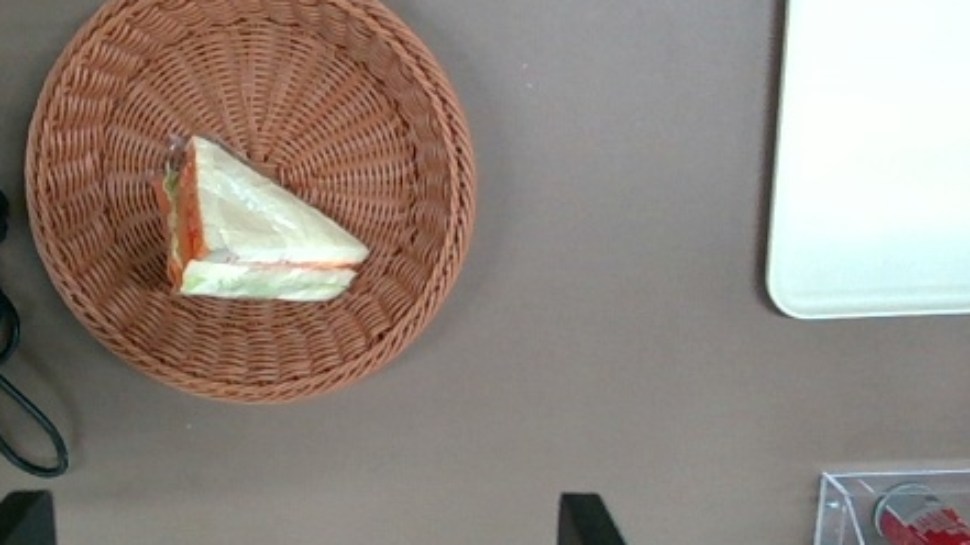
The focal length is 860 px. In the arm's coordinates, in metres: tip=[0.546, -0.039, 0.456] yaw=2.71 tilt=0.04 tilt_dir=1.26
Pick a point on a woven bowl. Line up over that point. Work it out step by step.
Woven bowl: at (262, 56)
Going straight down, the gripper lands at: (353, 180)
Offset right in the image ≈ -0.059 m
Offset up in the image ≈ 0.085 m
Image right, in the arm's axes = (cos(yaw), sin(yaw)) = (cos(2.71), sin(2.71)) = (-0.908, 0.418)
Image up, in the arm's axes = (-sin(yaw), cos(yaw)) = (-0.418, -0.908)
Move = offset right · image right + offset up · image up = -0.059 · (-0.908, 0.418) + 0.085 · (-0.418, -0.908) = (0.018, -0.102) m
New position = tip + move = (0.546, -0.039) + (0.018, -0.102) = (0.564, -0.141) m
Distance to move = √(0.018² + (-0.102)²) = 0.104 m
Already lined up (within 0.02 m)? 0.104 ≥ 0.02, so no
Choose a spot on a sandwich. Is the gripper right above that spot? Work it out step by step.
Sandwich: at (247, 240)
Going straight down, the gripper lands at: (353, 180)
Offset right in the image ≈ -0.062 m
Offset up in the image ≈ -0.022 m
Image right, in the arm's axes = (cos(yaw), sin(yaw)) = (cos(2.71), sin(2.71)) = (-0.908, 0.418)
Image up, in the arm's axes = (-sin(yaw), cos(yaw)) = (-0.418, -0.908)
Move = offset right · image right + offset up · image up = -0.062 · (-0.908, 0.418) + (-0.022) · (-0.418, -0.908) = (0.065, -0.006) m
New position = tip + move = (0.546, -0.039) + (0.065, -0.006) = (0.611, -0.045) m
Distance to move = √(0.065² + (-0.006)²) = 0.065 m
Lined up (within 0.02 m)? 0.065 ≥ 0.02, so no
